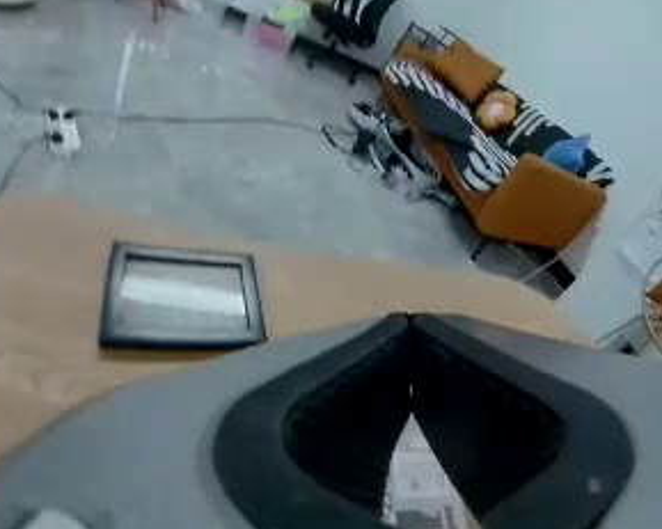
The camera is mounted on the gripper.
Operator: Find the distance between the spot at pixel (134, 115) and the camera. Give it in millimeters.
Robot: Close to 1261 mm.
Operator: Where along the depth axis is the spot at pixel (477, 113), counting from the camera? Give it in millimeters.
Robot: That's 1996 mm.
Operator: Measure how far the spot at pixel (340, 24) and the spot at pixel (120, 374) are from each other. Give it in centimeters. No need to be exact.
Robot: Best guess: 291 cm.
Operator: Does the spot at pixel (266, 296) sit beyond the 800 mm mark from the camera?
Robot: no
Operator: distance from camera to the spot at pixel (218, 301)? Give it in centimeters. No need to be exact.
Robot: 36 cm from the camera.
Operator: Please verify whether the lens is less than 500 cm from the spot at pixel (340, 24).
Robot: yes
